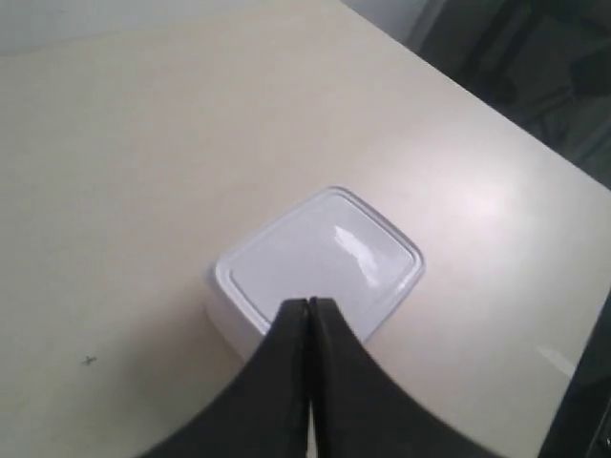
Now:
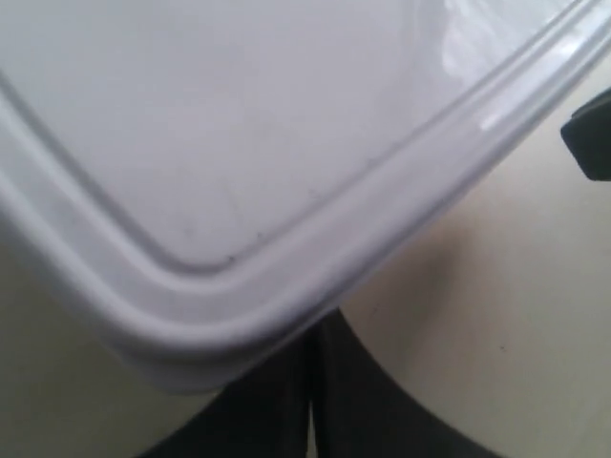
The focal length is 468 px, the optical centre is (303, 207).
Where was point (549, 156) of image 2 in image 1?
[417, 322]
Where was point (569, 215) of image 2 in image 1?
[428, 345]
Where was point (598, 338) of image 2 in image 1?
[447, 393]
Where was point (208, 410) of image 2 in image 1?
on the gripper
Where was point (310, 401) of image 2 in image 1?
on the gripper
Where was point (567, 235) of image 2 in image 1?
[429, 353]
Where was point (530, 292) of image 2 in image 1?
[417, 377]
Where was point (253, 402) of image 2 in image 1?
on the gripper
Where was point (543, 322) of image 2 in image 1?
[424, 388]
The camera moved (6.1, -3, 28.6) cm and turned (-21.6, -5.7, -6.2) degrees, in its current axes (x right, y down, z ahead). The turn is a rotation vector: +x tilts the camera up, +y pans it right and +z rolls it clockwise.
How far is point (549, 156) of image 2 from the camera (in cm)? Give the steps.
Match in image 1: (417, 322)
Lens distortion: small
Without the rotation = (417, 322) rotated by (21.6, 5.7, 6.2) degrees = (461, 158)
Disparity in x = 461 − 549 = -88 px
Pixels from centre = 461 − 303 = 158 px
Depth = (focal length × move right − pixels from centre × move ahead) ÷ disparity = (468 × 6.1 − 158 × 28.6) ÷ (-88) = (2854.8 − 4518.8) ÷ (-88) = -1664 ÷ (-88) = 18.9 cm
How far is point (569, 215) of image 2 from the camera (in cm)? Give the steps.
Match in image 1: (428, 345)
Lens distortion: small
Without the rotation = (428, 345) rotated by (21.6, 5.7, 6.2) degrees = (467, 181)
Disparity in x = 467 − 569 = -102 px
Pixels from centre = 467 − 303 = 164 px
Depth = (focal length × move right − pixels from centre × move ahead) ÷ disparity = (468 × 6.1 − 164 × 28.6) ÷ (-102) = (2854.8 − 4690.4) ÷ (-102) = -1835.6 ÷ (-102) = 18.0 cm
